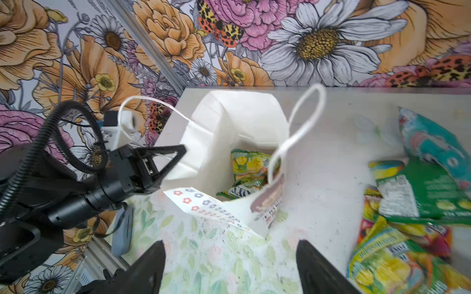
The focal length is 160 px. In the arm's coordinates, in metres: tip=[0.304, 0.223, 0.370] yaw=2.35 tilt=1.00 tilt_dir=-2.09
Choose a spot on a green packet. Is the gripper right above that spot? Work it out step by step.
Green packet: at (424, 197)
Where the gripper would land: (288, 248)
Error right in the picture ≈ 0.244 m
Error up in the picture ≈ 0.072 m
Picture right, in the arm's axes = (cos(yaw), sin(yaw)) = (cos(2.35), sin(2.35)) = (-0.703, 0.711)
Picture up, in the arm's axes = (-sin(yaw), cos(yaw)) = (-0.711, -0.703)
Move = error right × picture right + error up × picture up = 0.244 × (-0.703, 0.711) + 0.072 × (-0.711, -0.703) = (-0.223, 0.123) m
New position = tip + move = (0.304, 0.223) + (-0.223, 0.123) = (0.081, 0.346) m
Length of the move = √((-0.223)² + 0.123²) = 0.255 m
Lined up (within 0.02 m)? 0.255 ≥ 0.02, so no
